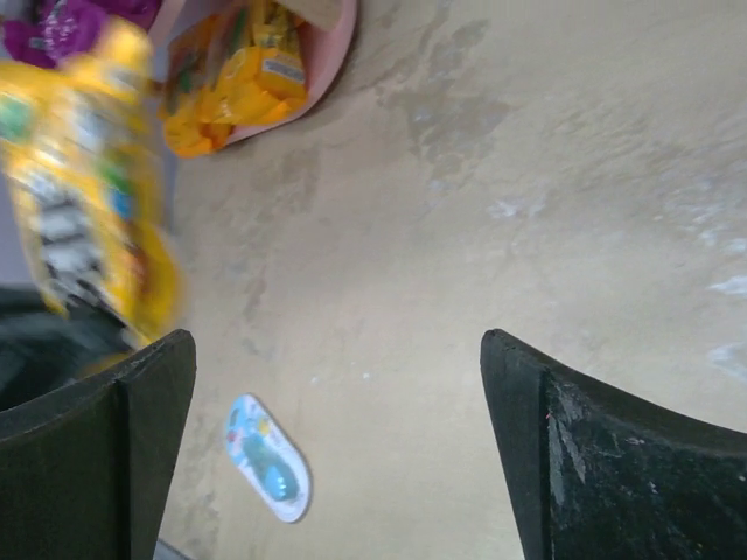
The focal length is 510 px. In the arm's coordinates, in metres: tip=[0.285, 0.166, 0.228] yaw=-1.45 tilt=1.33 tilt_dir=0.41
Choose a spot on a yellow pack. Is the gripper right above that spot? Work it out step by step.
Yellow pack: pixel (81, 174)
Spot straight below the gripper: (628, 388)
Gap right in the picture: about -0.064 m
Gap up in the picture: about 0.059 m
Picture right, in the arm's axes = (cos(yaw), sin(yaw)) = (cos(-1.45), sin(-1.45)) = (0.121, -0.993)
Picture up, in the arm's axes = (-sin(yaw), cos(yaw)) = (0.993, 0.121)
Move = gap right * picture right + gap up * picture up = -0.064 * (0.121, -0.993) + 0.059 * (0.993, 0.121) = (0.051, 0.071) m
Goal = tip + move = (0.285, 0.166) + (0.051, 0.071) = (0.336, 0.237) m
Distance to move = sqrt(0.051^2 + 0.071^2) = 0.087 m
Lined up (within 0.02 m)? 0.087 >= 0.02, so no
